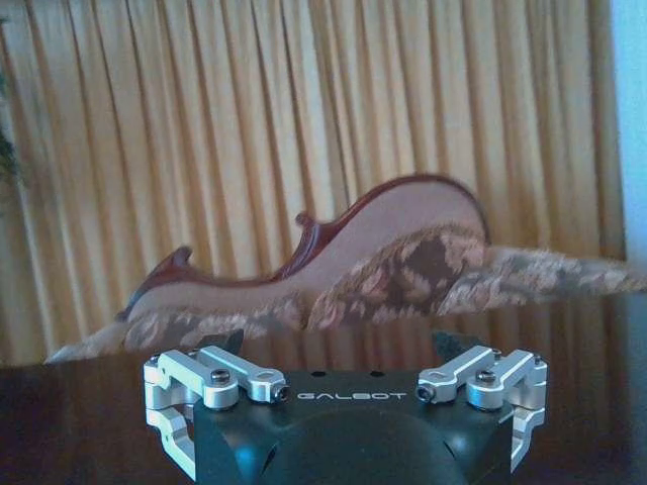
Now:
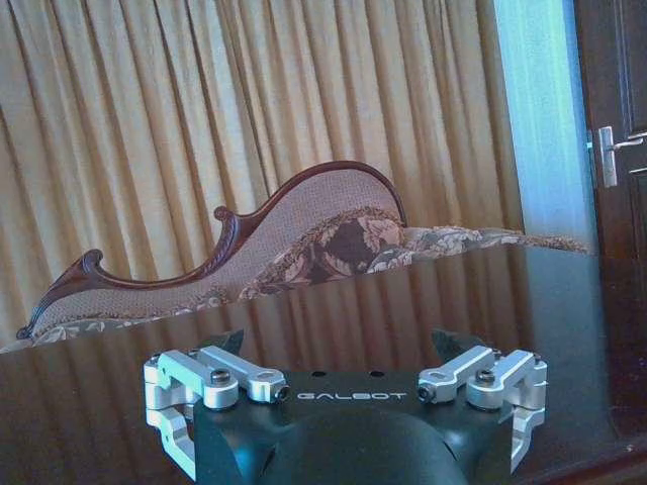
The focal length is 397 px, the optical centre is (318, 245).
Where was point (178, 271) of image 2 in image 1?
[257, 272]
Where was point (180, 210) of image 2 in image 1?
[262, 212]
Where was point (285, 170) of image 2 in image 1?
[366, 179]
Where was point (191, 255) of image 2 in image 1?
[270, 257]
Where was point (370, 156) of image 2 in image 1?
[455, 167]
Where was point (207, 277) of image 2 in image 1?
[285, 280]
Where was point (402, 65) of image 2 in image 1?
[497, 72]
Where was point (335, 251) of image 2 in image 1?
[414, 267]
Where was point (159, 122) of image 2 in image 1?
[249, 127]
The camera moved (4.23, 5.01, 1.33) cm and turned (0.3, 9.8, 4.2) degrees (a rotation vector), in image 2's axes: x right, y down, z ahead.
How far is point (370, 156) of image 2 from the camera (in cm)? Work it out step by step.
Match in image 1: (455, 167)
Lens distortion: small
Corrected for the turn = (455, 167) rotated by (-0.3, -9.8, -4.2) degrees = (377, 165)
Parallax in y = 165 − 156 = 9 px, too small to triangulate
Estimated depth ≈ 235.2 cm
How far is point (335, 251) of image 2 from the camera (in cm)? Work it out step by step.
Match in image 1: (414, 267)
Lens distortion: small
Corrected for the turn = (414, 267) rotated by (-0.3, -9.8, -4.2) degrees = (346, 264)
Parallax in y = 264 − 251 = 13 px
Pixels from centre = 264 − 245 = 19 px
Depth = (focal length × move down − pixels from centre × move ahead) / parallax = (397 × 5.01 − 19 × 1.33) / 13 = (1988.97 − 25.27) / 13 = 1963.7 / 13 = 151.1 cm
